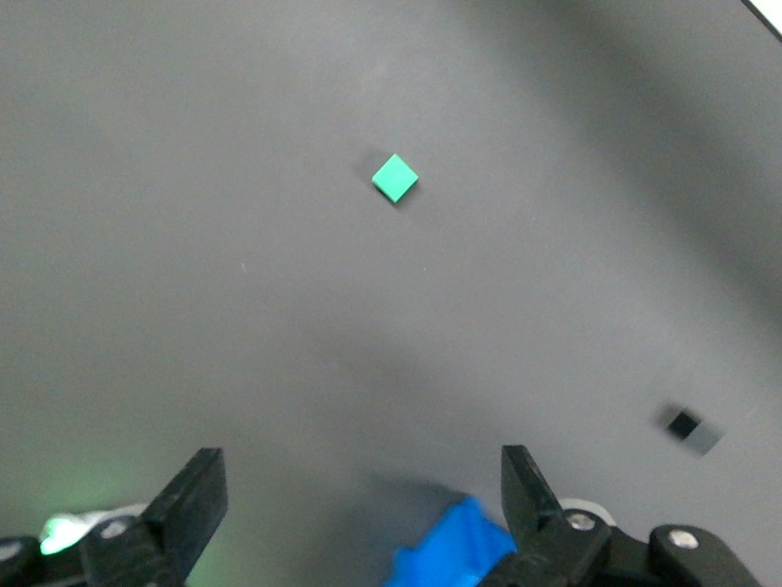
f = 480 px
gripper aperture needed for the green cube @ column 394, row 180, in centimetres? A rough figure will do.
4 centimetres
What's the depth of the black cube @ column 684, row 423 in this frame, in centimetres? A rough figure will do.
59 centimetres
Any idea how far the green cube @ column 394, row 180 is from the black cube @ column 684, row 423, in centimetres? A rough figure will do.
47 centimetres
